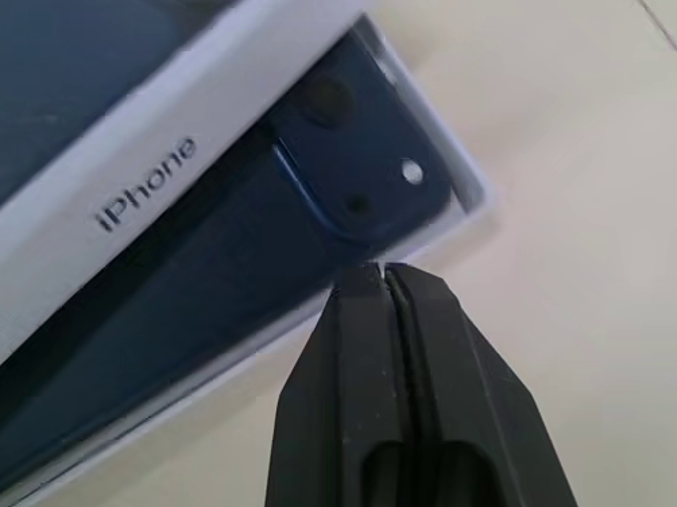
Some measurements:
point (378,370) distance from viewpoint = 6.5 cm
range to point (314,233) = 14.5 cm
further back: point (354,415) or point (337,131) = point (337,131)
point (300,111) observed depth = 14.6 cm
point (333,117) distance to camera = 14.7 cm
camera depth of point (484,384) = 6.6 cm
